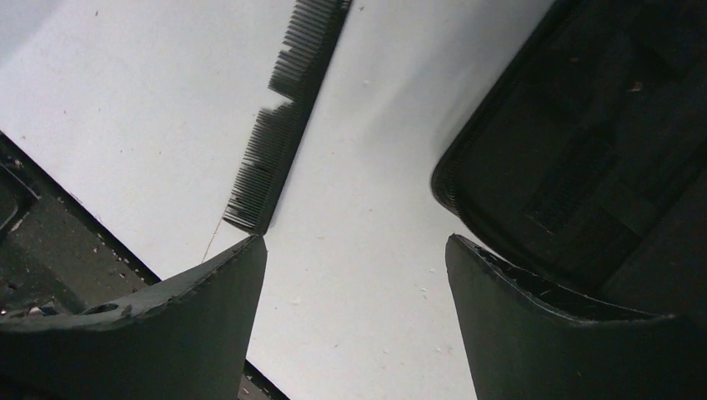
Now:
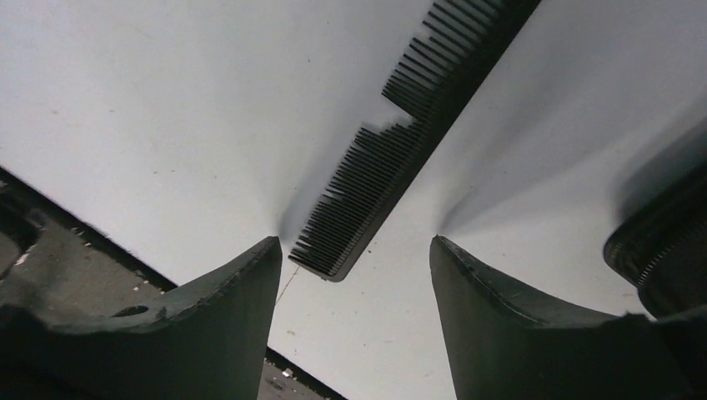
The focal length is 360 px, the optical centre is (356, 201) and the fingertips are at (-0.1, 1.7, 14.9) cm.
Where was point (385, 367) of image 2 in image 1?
[301, 337]
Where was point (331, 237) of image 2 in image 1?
[252, 197]
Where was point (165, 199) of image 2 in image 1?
[126, 171]
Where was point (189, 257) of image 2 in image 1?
[138, 220]
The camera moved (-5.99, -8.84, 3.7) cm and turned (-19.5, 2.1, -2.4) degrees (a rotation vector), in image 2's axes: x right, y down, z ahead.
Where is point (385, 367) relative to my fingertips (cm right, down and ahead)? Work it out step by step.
Same point in image 1: (301, 337)
Lens distortion: small
With the camera's turn undone = (301, 337) rotated by (19.5, -2.1, 2.4) degrees = (288, 206)
Shift in y = 206 - 367 = -161 px
Pixels from centre = 206 - 201 = 5 px
Depth = (focal length · move down - pixels from centre · move ahead) / shift = (360 · (-8.84) - 5 · 3.7) / (-161) = (-3182.4 - 18.5) / (-161) = -3200.9 / (-161) = 19.9 cm
Right of the camera = (x - centre x) · depth / focal length = (385 - 356) · 19.9 / 360 = 1.6 cm
Down from the camera = (y - centre y) · depth / focal length = (367 - 201) · 19.9 / 360 = 9.2 cm
Offset = (right, down, depth) - fingertips = (1.6, 9.2, 19.9) - (-0.1, 1.7, 14.9) = (1.7, 7.5, 5.0) cm
Between the fingers? no
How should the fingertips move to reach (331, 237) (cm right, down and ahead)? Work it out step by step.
Same point in image 1: (252, 197)
Lens distortion: small
With the camera's turn undone = (252, 197) rotated by (19.5, -2.1, 2.4) degrees = (233, 63)
Shift in y = 63 - 237 = -174 px
Pixels from centre = 63 - 201 = -138 px
Depth = (focal length · move down - pixels from centre · move ahead) / shift = (360 · (-8.84) - (-138) · 3.7) / (-174) = (-3182.4 - (-510.6)) / (-174) = -2671.8 / (-174) = 15.4 cm
Right of the camera = (x - centre x) · depth / focal length = (331 - 356) · 15.4 / 360 = -1.1 cm
Down from the camera = (y - centre y) · depth / focal length = (237 - 201) · 15.4 / 360 = 1.5 cm
Offset = (right, down, depth) - fingertips = (-1.1, 1.5, 15.4) - (-0.1, 1.7, 14.9) = (-1.0, -0.2, 0.5) cm
Between the fingers? yes
